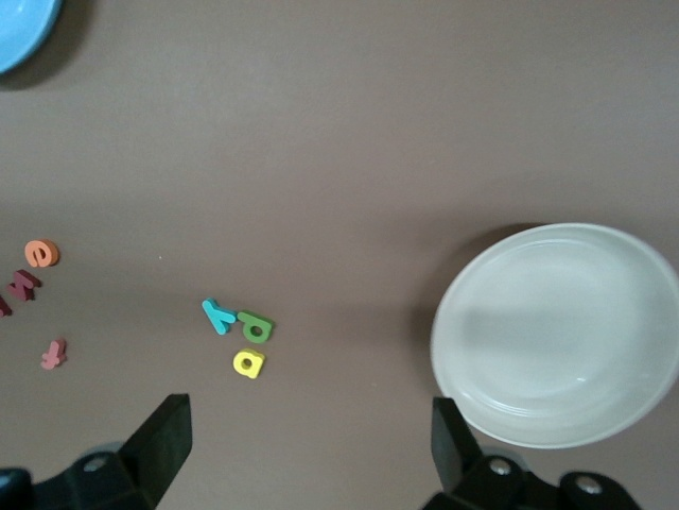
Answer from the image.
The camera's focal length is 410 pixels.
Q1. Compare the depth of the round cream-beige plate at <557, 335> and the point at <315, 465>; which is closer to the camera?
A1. round cream-beige plate at <557, 335>

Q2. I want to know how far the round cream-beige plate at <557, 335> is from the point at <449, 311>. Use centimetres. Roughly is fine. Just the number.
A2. 10

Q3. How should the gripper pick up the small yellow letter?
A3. Pinch it gently by its edges.

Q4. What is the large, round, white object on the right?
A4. It is an empty plate.

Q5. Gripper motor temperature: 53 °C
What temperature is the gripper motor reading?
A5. The gripper motor reads 53 °C.

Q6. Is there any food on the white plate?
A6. No, the white plate is empty.

